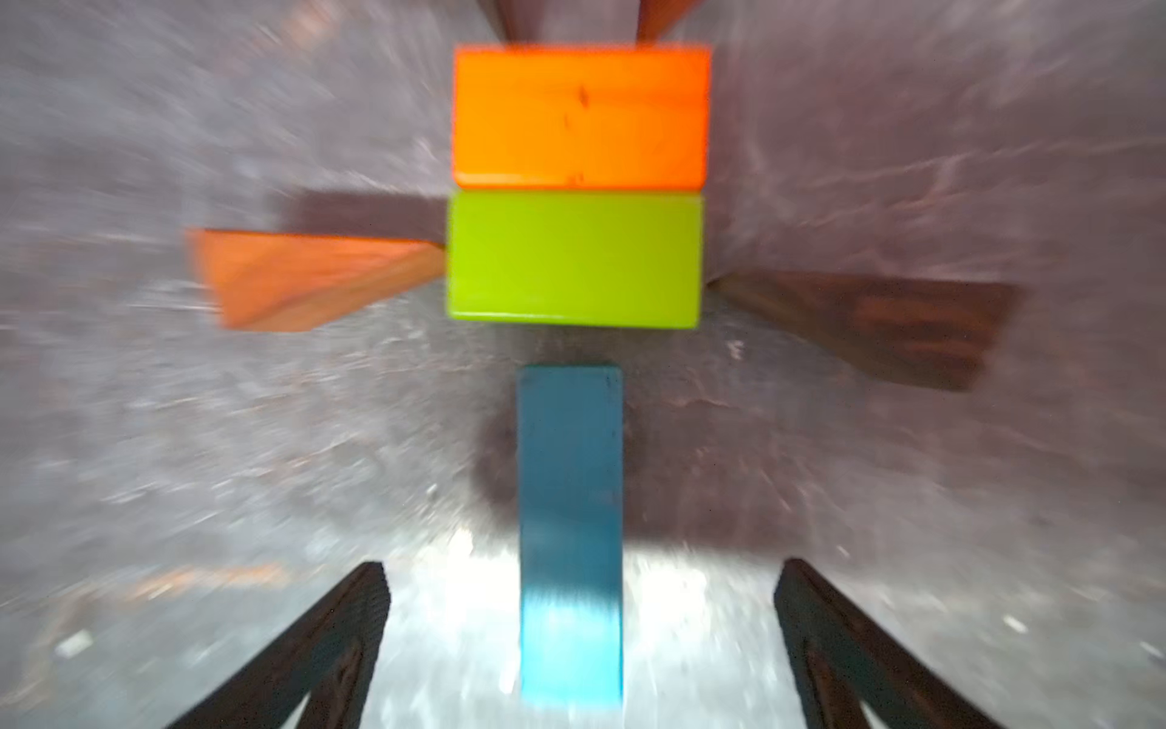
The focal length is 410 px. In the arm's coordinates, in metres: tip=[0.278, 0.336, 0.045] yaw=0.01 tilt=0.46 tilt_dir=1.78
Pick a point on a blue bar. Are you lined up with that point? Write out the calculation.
Blue bar: at (571, 505)
Going straight down, the gripper lands at: (585, 548)
Error right in the picture ≈ -0.004 m
Error up in the picture ≈ 0.012 m
Picture right, in the arm's axes = (cos(yaw), sin(yaw)) = (cos(0.01), sin(0.01)) = (1.000, 0.010)
Picture up, in the arm's axes = (-sin(yaw), cos(yaw)) = (-0.010, 1.000)
Move = error right × picture right + error up × picture up = -0.004 × (1.000, 0.010) + 0.012 × (-0.010, 1.000) = (-0.004, 0.012) m
Goal = tip + move = (0.278, 0.336) + (-0.004, 0.012) = (0.274, 0.348) m
Length of the move = √((-0.004)² + 0.012²) = 0.013 m
Lined up (within 0.02 m)? 0.013 < 0.02, so yes
